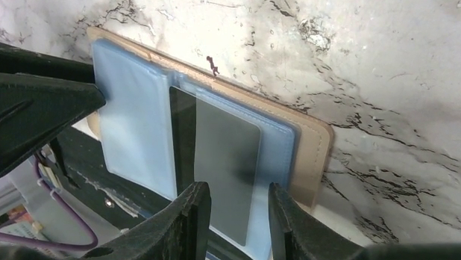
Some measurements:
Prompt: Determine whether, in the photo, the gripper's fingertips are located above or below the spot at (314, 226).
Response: above

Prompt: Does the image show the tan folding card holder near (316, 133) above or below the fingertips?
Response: above

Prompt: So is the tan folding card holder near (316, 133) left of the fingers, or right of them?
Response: right

